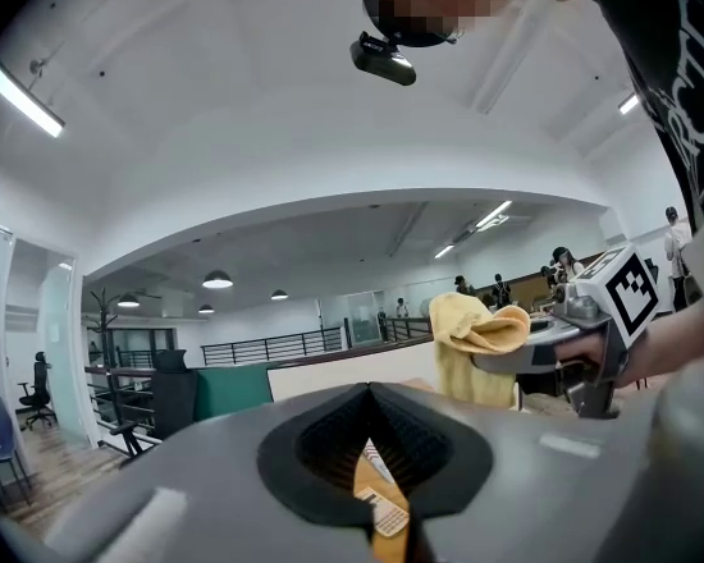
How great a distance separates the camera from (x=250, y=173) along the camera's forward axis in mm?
1501

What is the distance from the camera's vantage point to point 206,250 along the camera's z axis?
4454mm

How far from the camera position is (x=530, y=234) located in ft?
13.285

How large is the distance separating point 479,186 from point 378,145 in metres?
1.016

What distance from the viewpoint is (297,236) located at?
15.951ft

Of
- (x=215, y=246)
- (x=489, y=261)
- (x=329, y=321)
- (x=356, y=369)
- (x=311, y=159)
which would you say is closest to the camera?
(x=356, y=369)

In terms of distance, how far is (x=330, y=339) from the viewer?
747.1cm

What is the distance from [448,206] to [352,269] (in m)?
3.938

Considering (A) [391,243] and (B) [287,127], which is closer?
(B) [287,127]

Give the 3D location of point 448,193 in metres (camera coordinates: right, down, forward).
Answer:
(0.871, -0.825, 1.572)

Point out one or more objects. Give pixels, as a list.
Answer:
- calculator (384,515)
- cloth (475,338)

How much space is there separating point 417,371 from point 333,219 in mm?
3980

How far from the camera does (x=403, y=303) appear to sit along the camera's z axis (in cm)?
648.2

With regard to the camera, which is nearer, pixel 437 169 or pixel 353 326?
pixel 437 169

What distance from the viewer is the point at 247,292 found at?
6860 mm

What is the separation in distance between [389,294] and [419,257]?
1921 mm

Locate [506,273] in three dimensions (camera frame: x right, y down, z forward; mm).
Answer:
(4830, -325, 4988)

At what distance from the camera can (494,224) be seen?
160.68 inches
